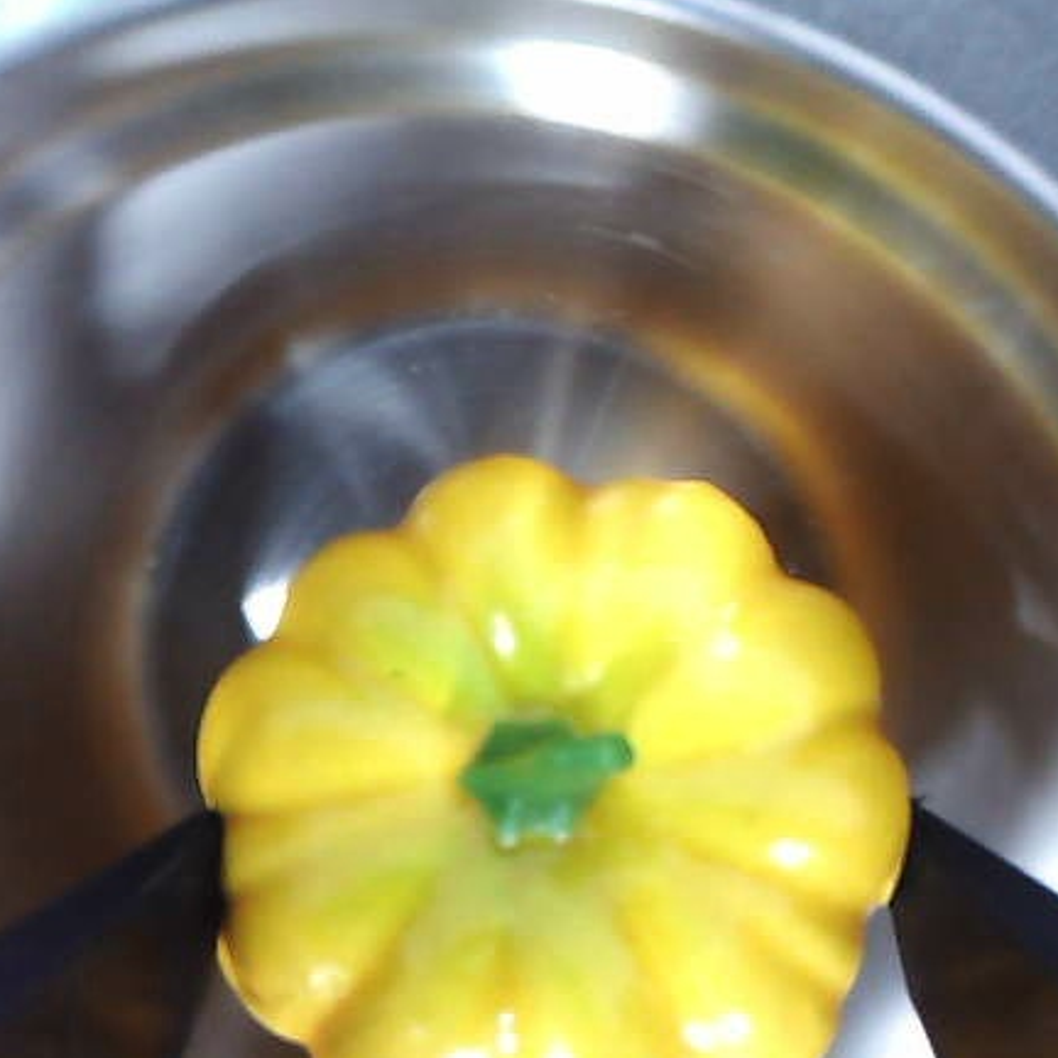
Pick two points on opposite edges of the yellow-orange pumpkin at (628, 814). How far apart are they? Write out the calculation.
Real span ≈ 6.4 cm
Endpoints: (224, 814), (907, 814)
Span in the image = 907 - 224 = 683 px
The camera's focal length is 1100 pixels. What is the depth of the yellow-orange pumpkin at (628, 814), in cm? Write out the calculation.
Distance = focal length × real span / span in the image = 1100 × 6.4 / 683 = 10.3 cm
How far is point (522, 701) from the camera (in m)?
0.10
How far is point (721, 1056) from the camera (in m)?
0.09
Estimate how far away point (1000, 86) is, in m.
0.22
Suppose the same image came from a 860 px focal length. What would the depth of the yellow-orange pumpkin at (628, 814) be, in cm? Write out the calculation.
Distance = focal length × real span / span in the image = 860 × 6.4 / 683 = 8.1 cm
